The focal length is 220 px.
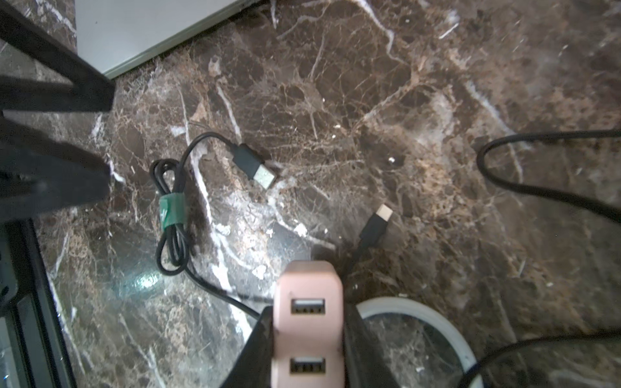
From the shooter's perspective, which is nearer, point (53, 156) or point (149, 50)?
point (53, 156)

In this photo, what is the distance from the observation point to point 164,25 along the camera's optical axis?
173 mm

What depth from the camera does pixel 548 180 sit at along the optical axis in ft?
0.371

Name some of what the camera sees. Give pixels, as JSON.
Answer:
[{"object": "taped black USB cable", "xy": [171, 208]}]

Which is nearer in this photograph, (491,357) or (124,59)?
(491,357)

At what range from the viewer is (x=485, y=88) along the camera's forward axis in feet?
0.407

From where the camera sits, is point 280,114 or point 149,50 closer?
point 280,114

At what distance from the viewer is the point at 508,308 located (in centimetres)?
11.2

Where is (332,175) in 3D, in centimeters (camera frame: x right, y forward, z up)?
(1.5, 14.1, 1.1)

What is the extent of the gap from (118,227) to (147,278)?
0.050 m

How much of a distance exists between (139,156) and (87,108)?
0.075m

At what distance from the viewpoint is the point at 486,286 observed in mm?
115

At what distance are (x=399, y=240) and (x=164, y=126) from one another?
7.74 inches

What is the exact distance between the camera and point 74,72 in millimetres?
102

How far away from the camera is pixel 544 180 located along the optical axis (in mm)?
113

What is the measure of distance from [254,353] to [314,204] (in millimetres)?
88

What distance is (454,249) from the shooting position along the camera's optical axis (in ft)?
0.396

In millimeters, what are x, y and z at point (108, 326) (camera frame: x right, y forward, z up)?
(-164, 177, -102)
